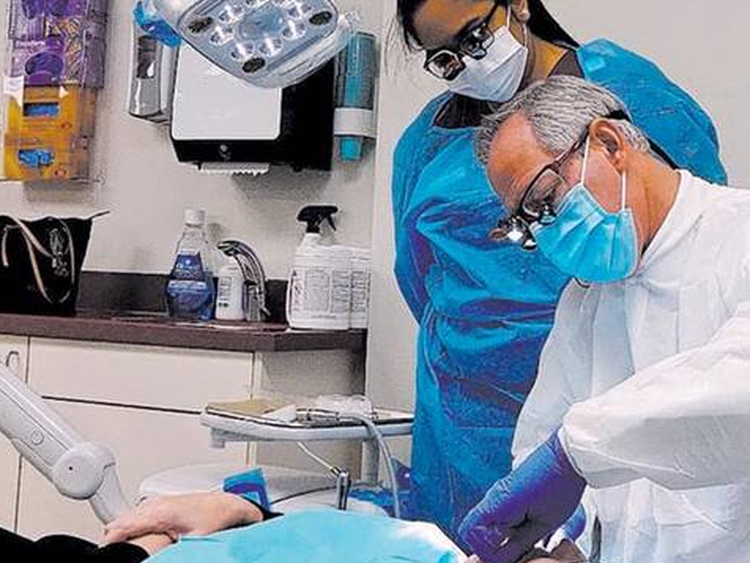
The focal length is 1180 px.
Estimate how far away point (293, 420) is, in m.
1.993
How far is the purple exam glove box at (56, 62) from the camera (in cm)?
304.9
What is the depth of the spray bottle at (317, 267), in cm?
252.7
